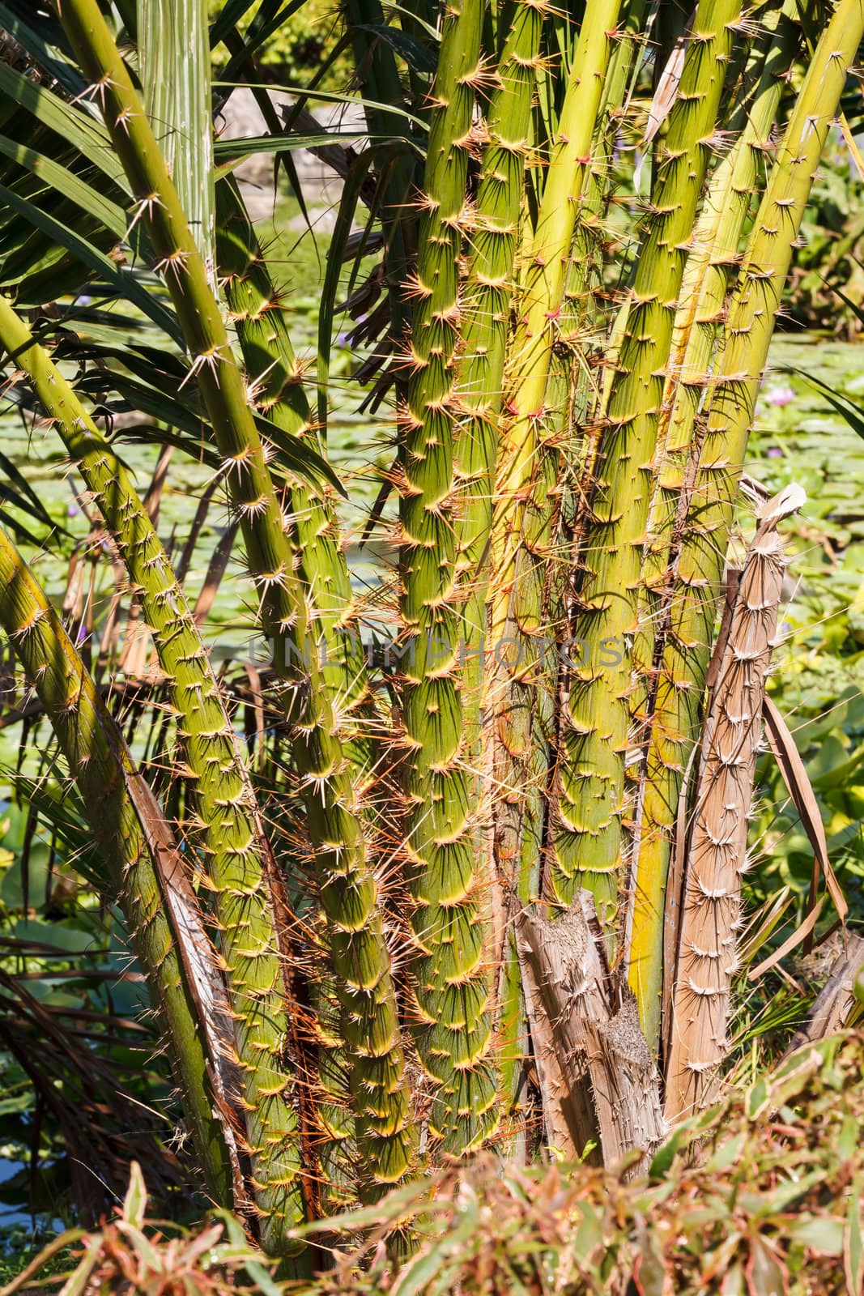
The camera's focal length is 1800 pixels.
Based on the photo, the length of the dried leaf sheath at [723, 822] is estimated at 0.50 m.
